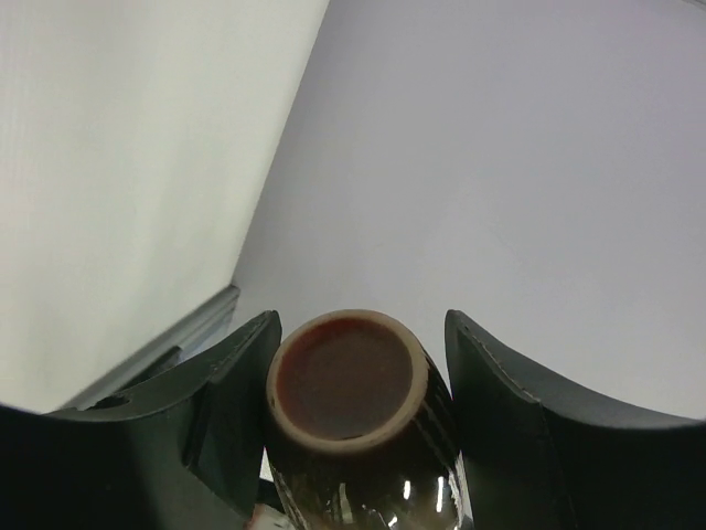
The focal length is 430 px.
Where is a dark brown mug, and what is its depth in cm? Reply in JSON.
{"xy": [364, 452], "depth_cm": 10.3}
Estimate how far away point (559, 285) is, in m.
0.719
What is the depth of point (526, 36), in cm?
62.4
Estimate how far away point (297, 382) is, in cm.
11.7
